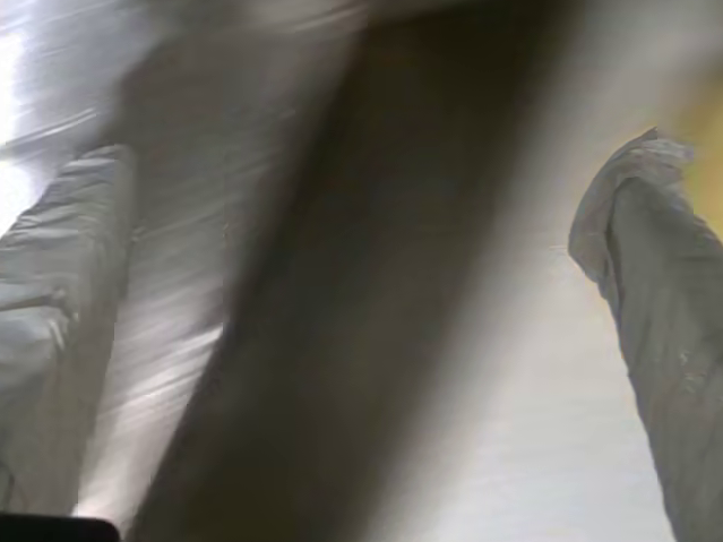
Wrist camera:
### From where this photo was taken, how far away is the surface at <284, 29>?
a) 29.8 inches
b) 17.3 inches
b) 17.3 inches

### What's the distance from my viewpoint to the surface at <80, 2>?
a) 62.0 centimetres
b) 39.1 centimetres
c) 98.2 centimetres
b) 39.1 centimetres

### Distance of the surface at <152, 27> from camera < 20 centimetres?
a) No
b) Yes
a) No

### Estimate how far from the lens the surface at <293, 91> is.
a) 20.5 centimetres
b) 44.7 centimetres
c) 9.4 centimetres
b) 44.7 centimetres

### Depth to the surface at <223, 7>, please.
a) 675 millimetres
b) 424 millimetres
b) 424 millimetres

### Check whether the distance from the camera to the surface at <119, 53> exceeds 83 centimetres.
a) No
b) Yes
a) No

